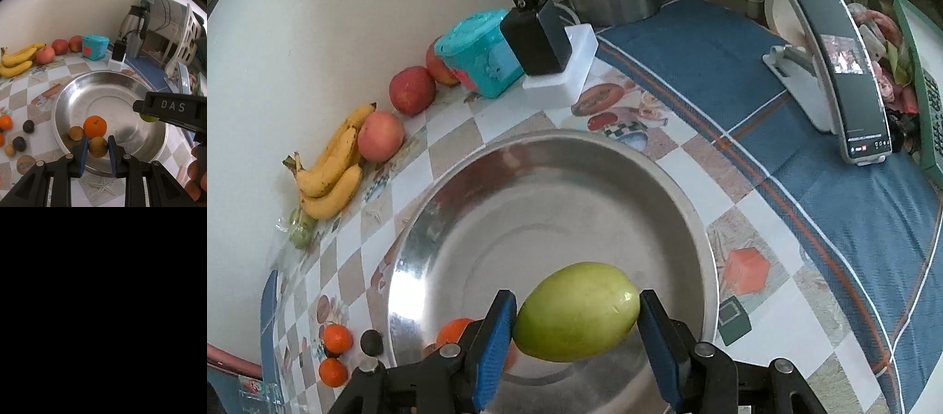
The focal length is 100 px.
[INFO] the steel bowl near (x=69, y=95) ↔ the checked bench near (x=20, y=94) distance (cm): 15.4
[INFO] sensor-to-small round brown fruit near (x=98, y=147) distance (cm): 10.3
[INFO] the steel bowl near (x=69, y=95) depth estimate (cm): 19.7
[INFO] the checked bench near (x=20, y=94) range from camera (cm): 19.5
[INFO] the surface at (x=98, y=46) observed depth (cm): 28.9
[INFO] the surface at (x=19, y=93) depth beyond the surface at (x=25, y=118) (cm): 3.3
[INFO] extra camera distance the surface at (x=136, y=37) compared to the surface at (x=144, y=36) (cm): 5.9
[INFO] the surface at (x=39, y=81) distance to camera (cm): 23.2
